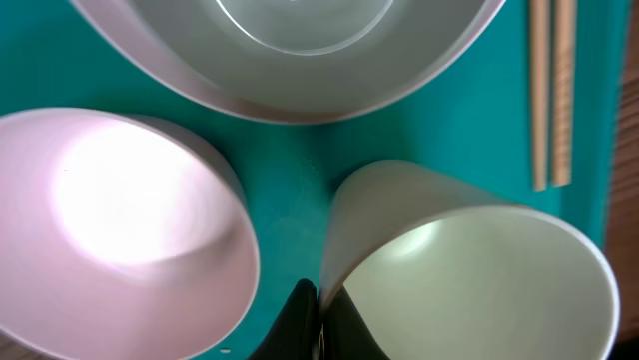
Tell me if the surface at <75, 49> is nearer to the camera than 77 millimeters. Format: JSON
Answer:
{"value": false}
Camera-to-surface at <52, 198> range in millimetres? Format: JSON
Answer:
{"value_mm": 145}
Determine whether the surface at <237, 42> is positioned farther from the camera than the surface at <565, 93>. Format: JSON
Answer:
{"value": false}
